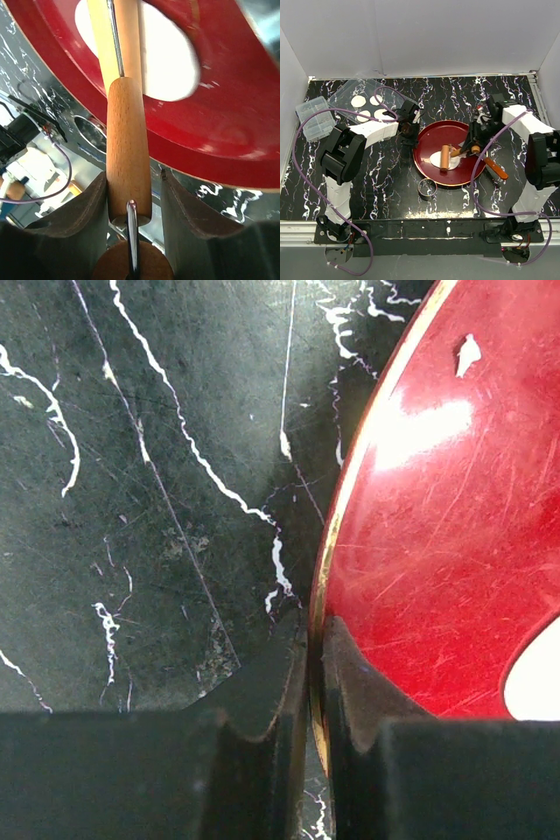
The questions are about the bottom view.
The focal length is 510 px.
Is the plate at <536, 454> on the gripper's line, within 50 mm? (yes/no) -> No.
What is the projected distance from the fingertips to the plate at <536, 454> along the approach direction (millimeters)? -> Still 31 mm.
